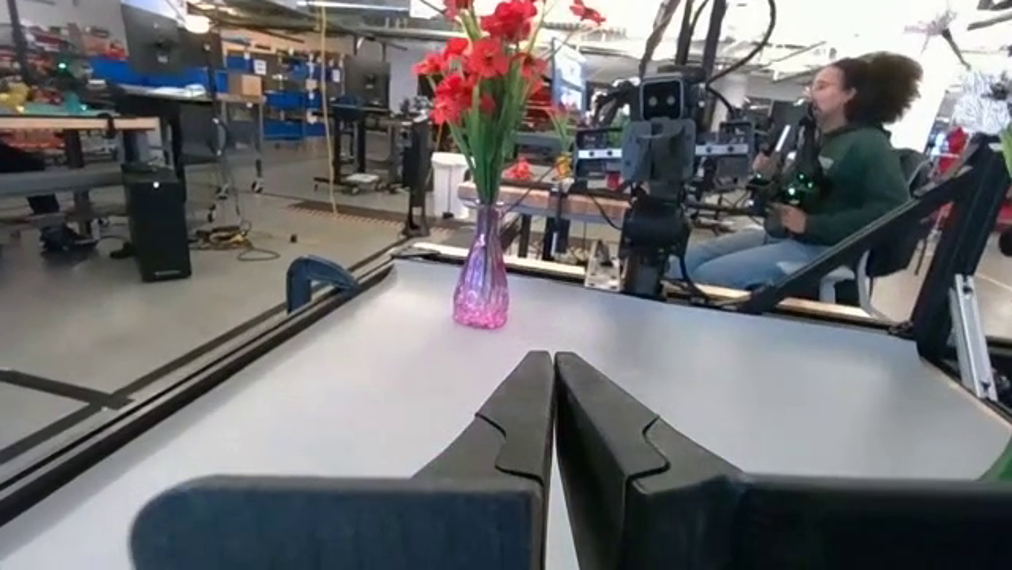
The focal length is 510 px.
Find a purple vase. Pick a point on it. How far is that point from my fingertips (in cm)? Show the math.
Where the fingertips would meet: at (556, 379), depth ≈ 11.0 cm
Purple vase: at (483, 287), depth ≈ 58.2 cm
Forward = object depth − fingertip depth = 58.2 − 11.0 = 47.2 cm
Right of the fingertips ≈ -4.0 cm
Down from the fingertips ≈ -2.1 cm
Distance = √(forward² + right² + down²) = √(47.2² + (-4.0)² + (-2.1)²) = 47.4 cm
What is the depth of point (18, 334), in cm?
217.9
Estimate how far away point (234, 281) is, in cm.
303.0
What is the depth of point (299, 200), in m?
5.11
